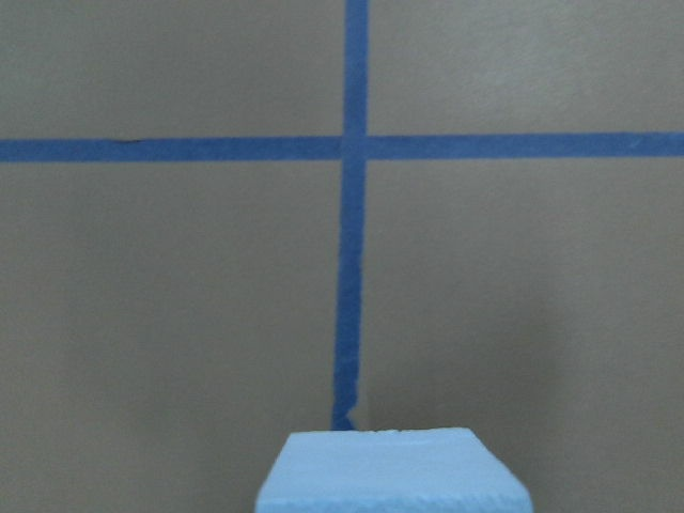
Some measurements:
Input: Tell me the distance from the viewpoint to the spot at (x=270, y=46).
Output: The depth is 20.4 cm.
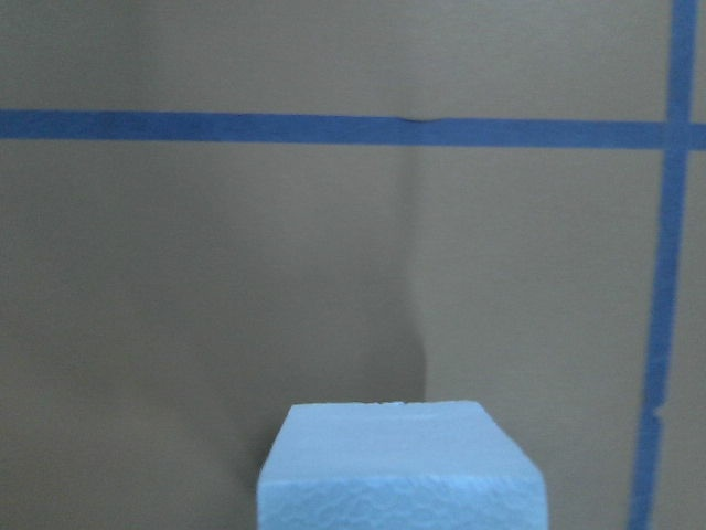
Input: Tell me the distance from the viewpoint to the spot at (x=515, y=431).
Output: The depth is 19.1 cm.
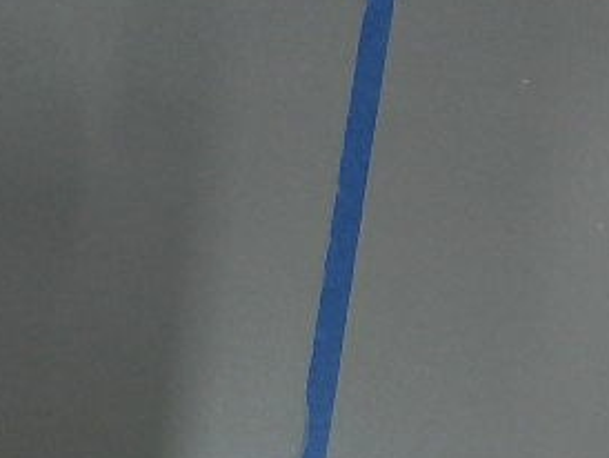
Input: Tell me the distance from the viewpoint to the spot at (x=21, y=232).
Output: The depth is 35.5 cm.
